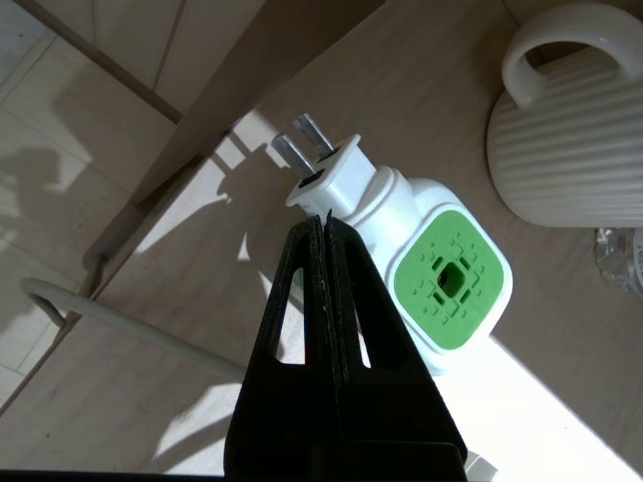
farther of pixel x=406, y=107 and pixel x=55, y=51: pixel x=55, y=51
pixel x=585, y=71 depth estimate: 20.4 cm
deeper object, pixel x=408, y=90 vs pixel x=634, y=458: pixel x=634, y=458
pixel x=634, y=458 to pixel x=585, y=71 dist: 27.8 cm
distance camera to pixel x=473, y=92: 25.0 cm
pixel x=292, y=57 range from camera: 11.4 cm
distance from pixel x=406, y=107 to pixel x=473, y=92: 4.7 cm
